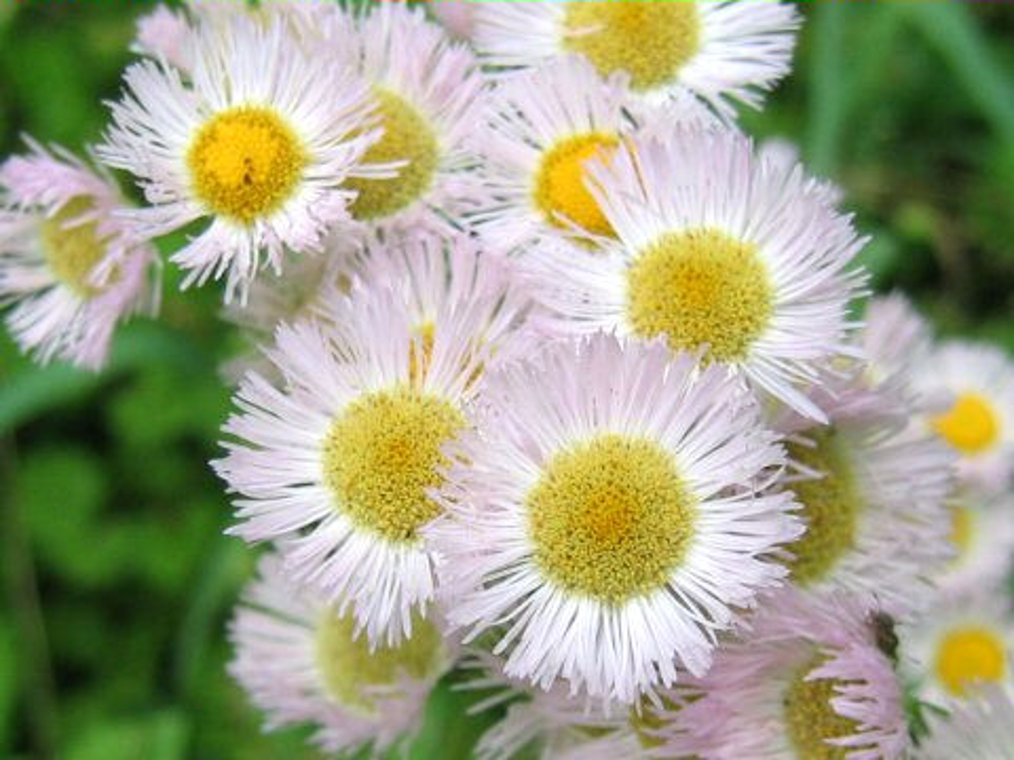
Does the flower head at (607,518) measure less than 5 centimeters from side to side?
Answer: yes
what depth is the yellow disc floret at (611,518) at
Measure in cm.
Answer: 12.4 centimeters
